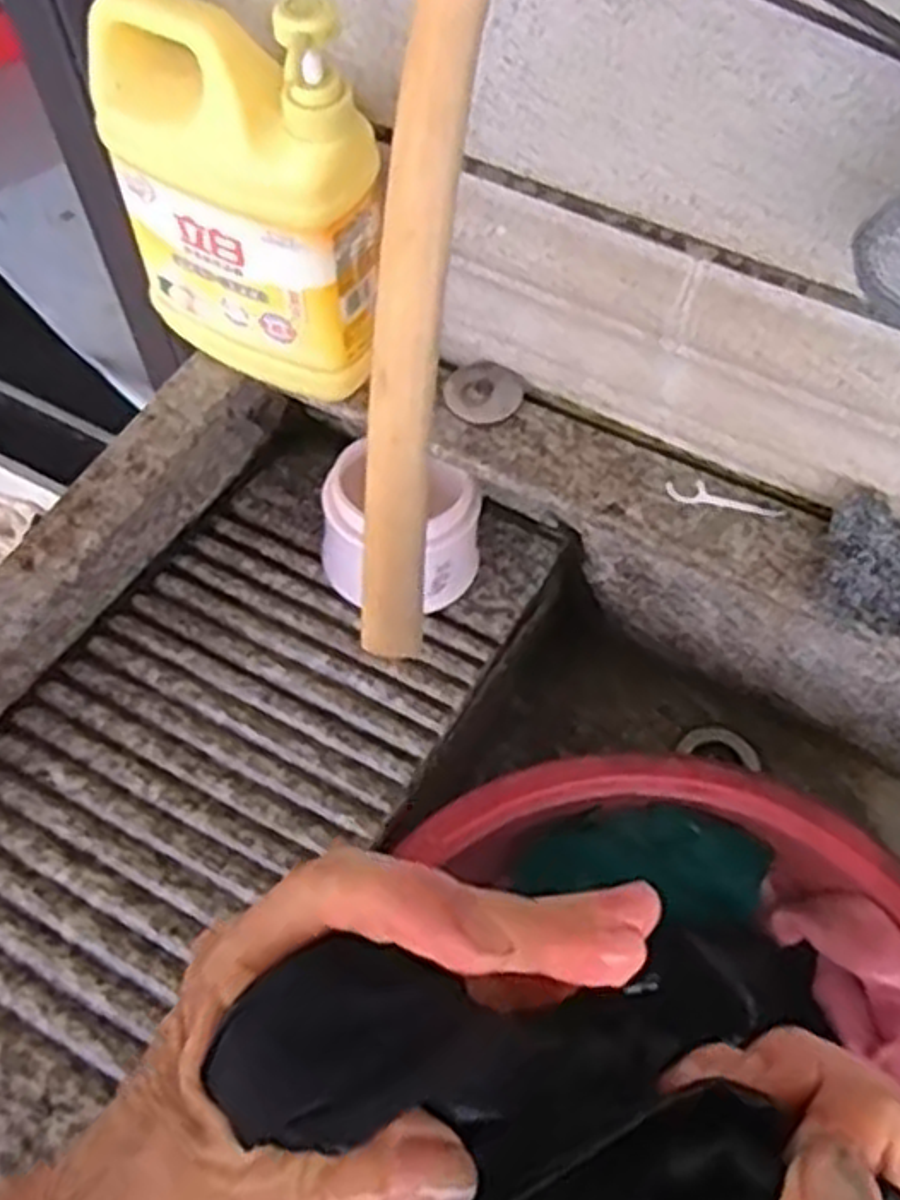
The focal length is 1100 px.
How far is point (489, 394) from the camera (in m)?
0.667
